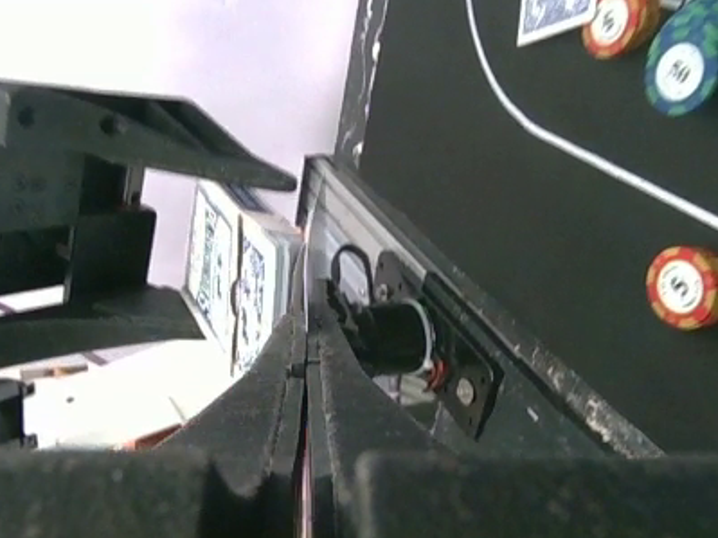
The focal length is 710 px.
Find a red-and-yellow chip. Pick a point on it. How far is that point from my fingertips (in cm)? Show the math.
Where the fingertips would meet: at (308, 328), depth ~ 14.9 cm
Red-and-yellow chip: at (688, 279), depth ~ 34.6 cm
Ahead = object depth - fingertip depth = 34.6 - 14.9 = 19.7 cm
Right of the fingertips ~ 18.5 cm
Down from the fingertips ~ 0.3 cm
Distance = sqrt(ahead**2 + right**2 + down**2) = sqrt(19.7**2 + 18.5**2 + 0.3**2) = 27.0 cm
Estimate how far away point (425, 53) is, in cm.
60.1
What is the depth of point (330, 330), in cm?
12.9
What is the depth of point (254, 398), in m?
0.095
